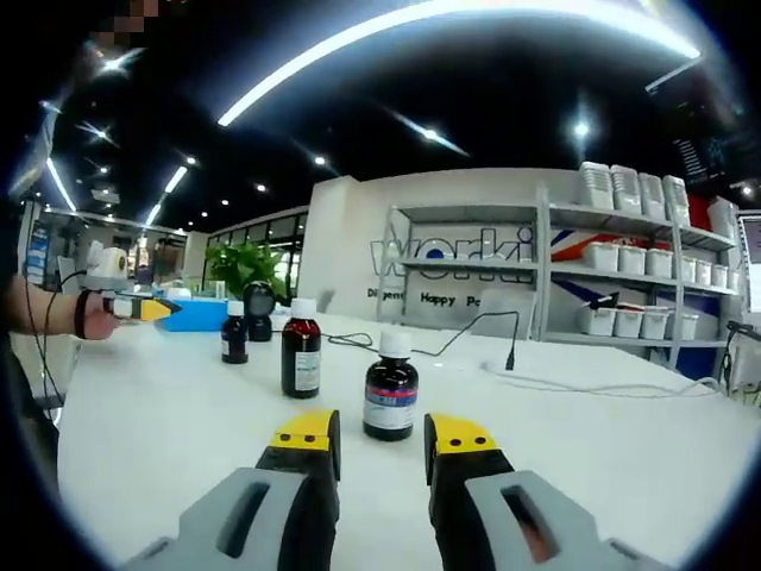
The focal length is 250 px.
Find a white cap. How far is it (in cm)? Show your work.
Position in the image: (395, 344)
Endpoints: (379, 343), (411, 346)
Size in the image = √((411 − 379)² + (346 − 343)²) = 32 px
Physical size ≈ 2.7 cm
Distance = focal length × physical size ÷ size in the image = 250 × 2.7 ÷ 32 = 21.1 cm
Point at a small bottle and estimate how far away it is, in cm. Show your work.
Position in the image: (392, 377)
Endpoints: (366, 383), (416, 389)
Size in the image = √((416 − 366)² + (389 − 383)²) = 50 px
Physical size ≈ 4.2 cm
Distance = focal length × physical size ÷ size in the image = 250 × 4.2 ÷ 50 = 21.0 cm
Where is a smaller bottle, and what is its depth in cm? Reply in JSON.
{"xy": [233, 327], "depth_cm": 33.6}
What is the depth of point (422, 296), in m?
2.798
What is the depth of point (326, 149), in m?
2.930
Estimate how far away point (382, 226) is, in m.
3.104
